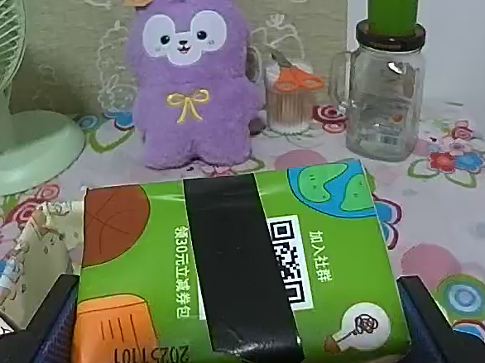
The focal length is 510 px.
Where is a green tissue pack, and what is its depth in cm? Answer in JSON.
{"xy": [236, 273], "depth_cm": 10.7}
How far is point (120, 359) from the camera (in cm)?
9.4
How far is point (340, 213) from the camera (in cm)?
11.6
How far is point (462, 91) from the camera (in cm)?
64.2
